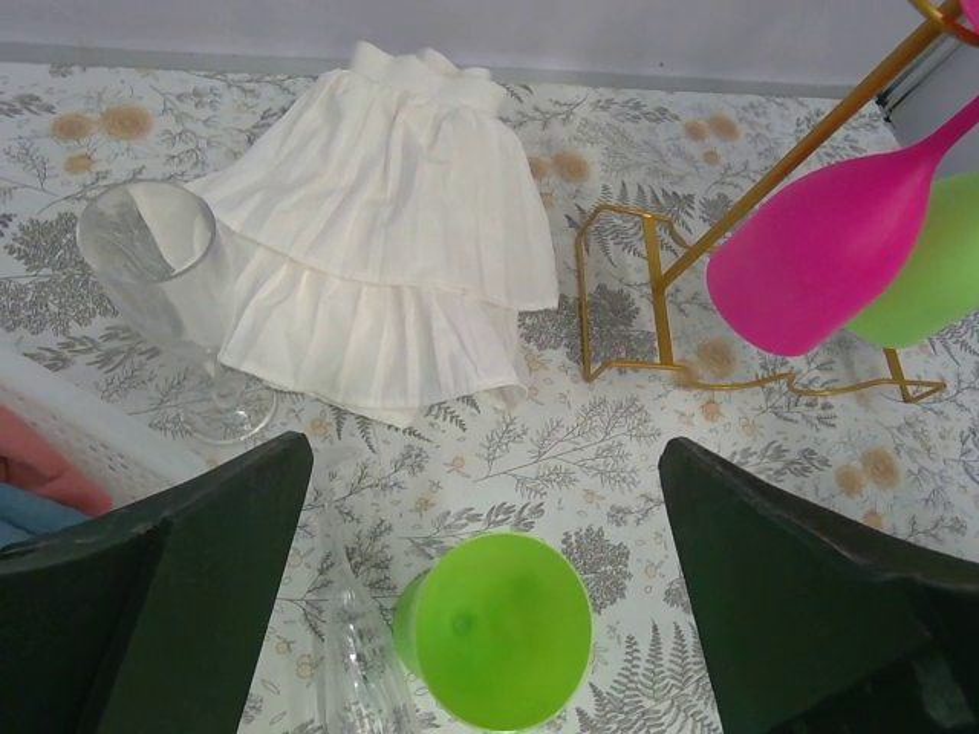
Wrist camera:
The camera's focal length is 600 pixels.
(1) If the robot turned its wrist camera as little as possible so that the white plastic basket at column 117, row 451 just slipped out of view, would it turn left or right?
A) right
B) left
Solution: A) right
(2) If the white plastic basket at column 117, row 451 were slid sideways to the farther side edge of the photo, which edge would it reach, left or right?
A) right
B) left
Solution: A) right
